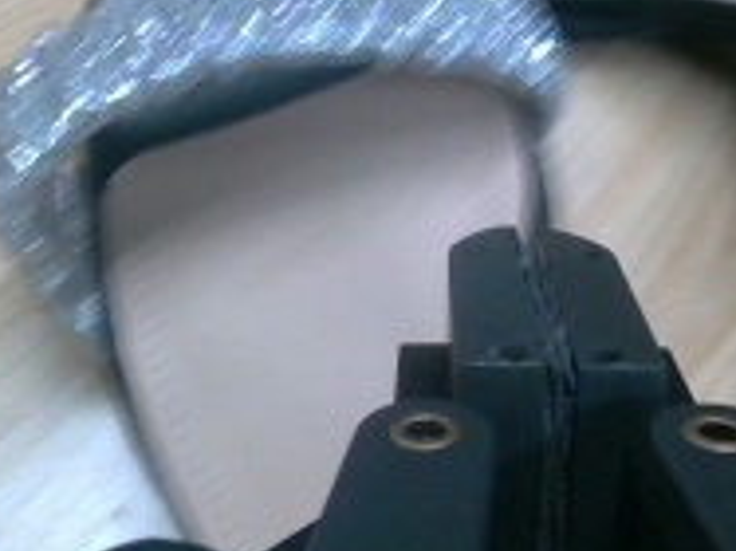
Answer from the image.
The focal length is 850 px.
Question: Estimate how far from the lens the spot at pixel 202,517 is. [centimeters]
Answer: 12.2

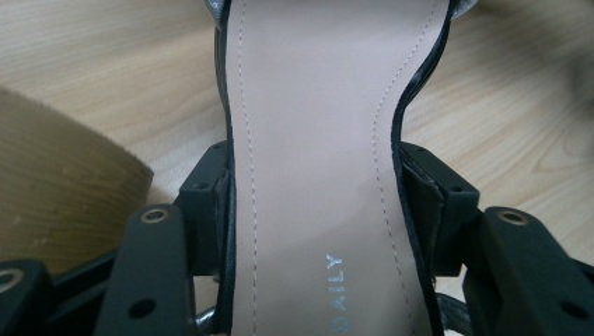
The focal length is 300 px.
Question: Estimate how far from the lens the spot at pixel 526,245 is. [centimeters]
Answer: 6.1

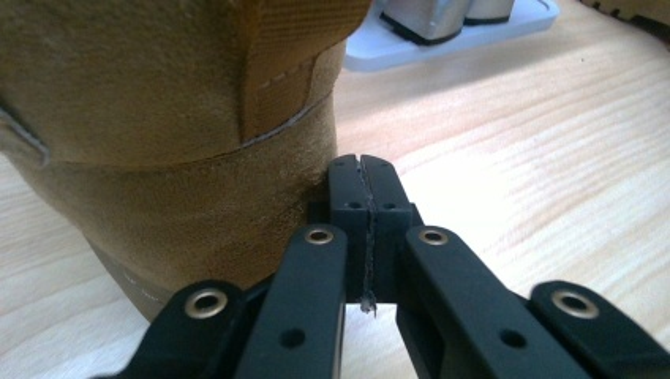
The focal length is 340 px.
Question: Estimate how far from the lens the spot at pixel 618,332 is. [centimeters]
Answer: 5.3

